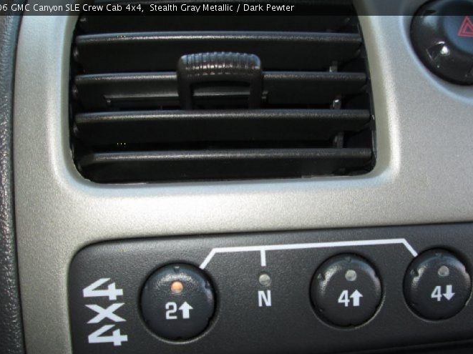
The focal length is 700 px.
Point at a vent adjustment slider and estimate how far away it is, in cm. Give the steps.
Pixel: (219, 74)
Opposite edges: (177, 75), (262, 74)
Size in pixels = √((262 - 177)² + (75 - 74)²) = 85 px
Physical size ≈ 2.3 cm
Distance from the camera = focal length · physical size / size in pixels = 700 · 2.3 / 85 = 18.9 cm
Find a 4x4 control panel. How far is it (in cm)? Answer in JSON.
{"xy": [275, 295], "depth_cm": 19.0}
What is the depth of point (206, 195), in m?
0.18
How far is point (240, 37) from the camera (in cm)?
20.0
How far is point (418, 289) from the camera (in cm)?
19.4
